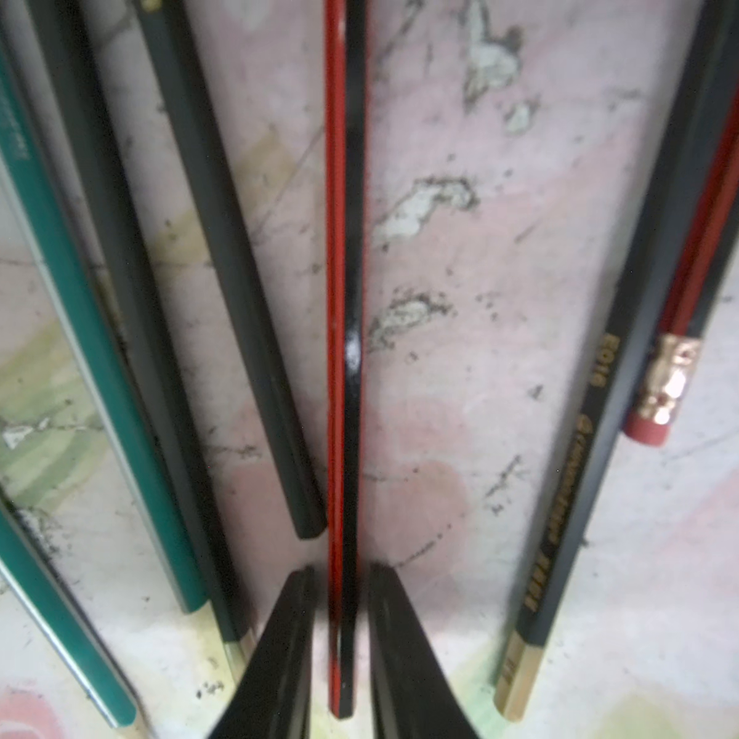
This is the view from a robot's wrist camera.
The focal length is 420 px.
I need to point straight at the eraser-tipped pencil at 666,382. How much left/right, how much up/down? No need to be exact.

56 millimeters to the right, 53 millimeters up

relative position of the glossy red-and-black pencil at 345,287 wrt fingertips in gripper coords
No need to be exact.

1 millimeter to the right, 67 millimeters up, 5 millimeters forward

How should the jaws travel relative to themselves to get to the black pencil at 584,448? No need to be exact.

45 millimeters to the right, 40 millimeters up, 1 millimeter back

